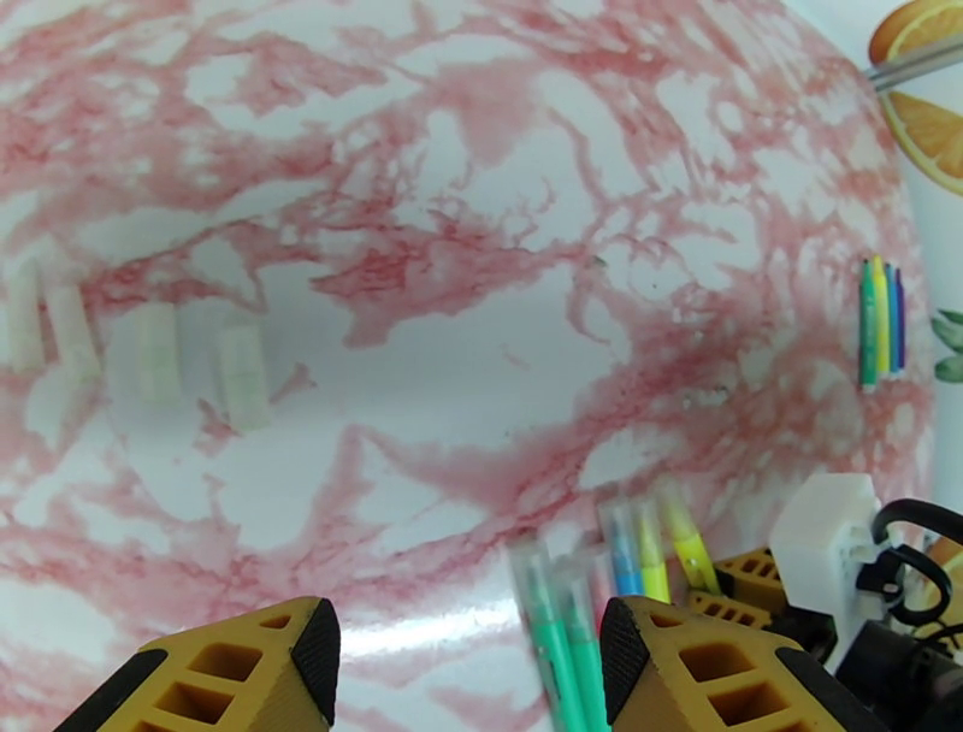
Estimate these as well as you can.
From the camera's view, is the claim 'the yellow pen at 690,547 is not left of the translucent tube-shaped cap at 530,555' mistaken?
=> No
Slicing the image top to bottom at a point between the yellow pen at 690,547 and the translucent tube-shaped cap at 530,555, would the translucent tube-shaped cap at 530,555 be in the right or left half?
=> Left
